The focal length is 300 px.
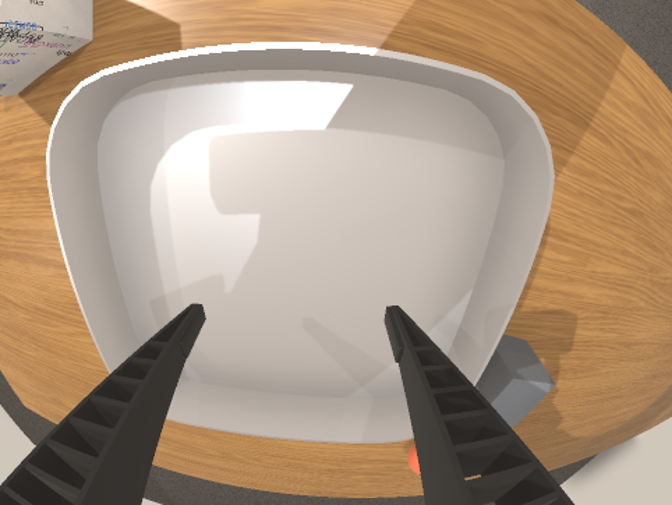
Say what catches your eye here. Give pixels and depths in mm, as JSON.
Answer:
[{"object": "block", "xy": [515, 380], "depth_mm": 139}, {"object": "tray", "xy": [297, 223], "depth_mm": 146}]

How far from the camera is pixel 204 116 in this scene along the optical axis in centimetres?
12.2

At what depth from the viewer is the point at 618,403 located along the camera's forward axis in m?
0.260

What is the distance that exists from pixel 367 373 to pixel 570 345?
0.187m

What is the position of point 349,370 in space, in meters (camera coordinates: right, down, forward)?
(0.010, 0.079, 0.188)

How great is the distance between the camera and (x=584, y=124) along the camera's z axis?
12.4 centimetres

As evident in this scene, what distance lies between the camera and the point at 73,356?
191 mm

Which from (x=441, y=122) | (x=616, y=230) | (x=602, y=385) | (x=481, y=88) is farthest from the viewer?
(x=602, y=385)

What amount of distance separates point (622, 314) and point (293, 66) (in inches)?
12.91

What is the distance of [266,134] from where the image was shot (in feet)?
0.419

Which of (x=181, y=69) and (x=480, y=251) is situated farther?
(x=480, y=251)

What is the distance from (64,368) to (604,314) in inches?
20.84

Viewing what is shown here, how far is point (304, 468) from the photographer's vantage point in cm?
25.8

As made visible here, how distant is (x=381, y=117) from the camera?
12.6 cm

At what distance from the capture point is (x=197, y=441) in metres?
0.239

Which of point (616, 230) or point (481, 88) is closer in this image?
point (481, 88)

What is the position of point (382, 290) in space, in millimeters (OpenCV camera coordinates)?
(26, 21, 163)

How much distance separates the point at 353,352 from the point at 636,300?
0.282m
